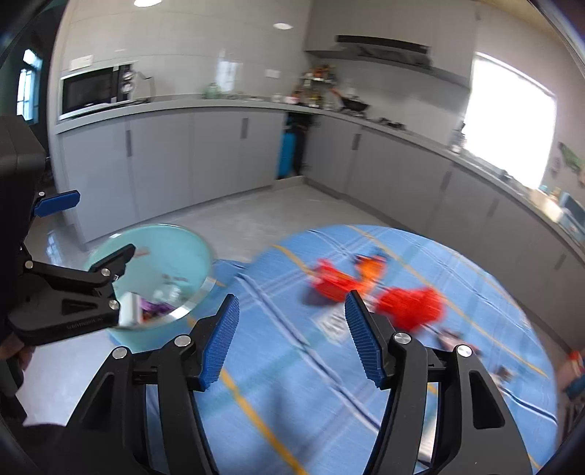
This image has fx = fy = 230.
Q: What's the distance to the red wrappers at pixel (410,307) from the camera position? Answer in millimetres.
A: 227 millimetres
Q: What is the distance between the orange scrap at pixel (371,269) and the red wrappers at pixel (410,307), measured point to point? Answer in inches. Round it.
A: 3 inches
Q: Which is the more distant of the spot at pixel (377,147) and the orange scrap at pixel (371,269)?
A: the spot at pixel (377,147)
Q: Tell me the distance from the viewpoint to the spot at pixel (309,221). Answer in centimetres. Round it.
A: 166 centimetres
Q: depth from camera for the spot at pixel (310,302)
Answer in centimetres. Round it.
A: 26 centimetres
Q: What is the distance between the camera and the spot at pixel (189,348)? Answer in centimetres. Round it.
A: 7 centimetres
